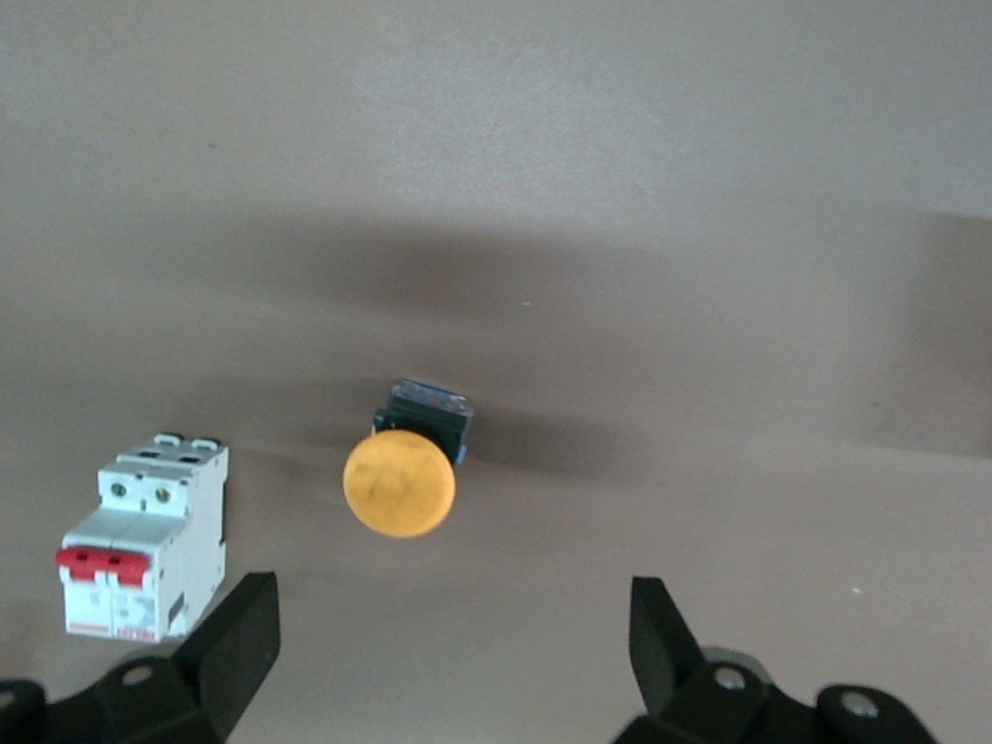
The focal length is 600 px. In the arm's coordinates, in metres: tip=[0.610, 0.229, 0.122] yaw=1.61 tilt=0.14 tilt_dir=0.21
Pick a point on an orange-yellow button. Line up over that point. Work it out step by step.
Orange-yellow button: pixel (400, 482)
Going straight down, the gripper lands at: (467, 454)
Offset right in the picture ≈ -0.022 m
Offset up in the picture ≈ 0.012 m, after correcting for the viewing angle (in raw pixels, the point is below the landing spot)
Picture right, in the arm's axes = (cos(yaw), sin(yaw)) = (cos(1.61), sin(1.61)) = (-0.039, 0.999)
Picture up, in the arm's axes = (-sin(yaw), cos(yaw)) = (-0.999, -0.039)
Move = offset right * picture right + offset up * picture up = -0.022 * (-0.039, 0.999) + 0.012 * (-0.999, -0.039) = (-0.011, -0.022) m
Goal = tip + move = (0.610, 0.229) + (-0.011, -0.022) = (0.599, 0.207) m
Length of the move = sqrt((-0.011)^2 + (-0.022)^2) = 0.025 m
Lined up before the move (within 0.02 m)? 0.025 >= 0.02, so no
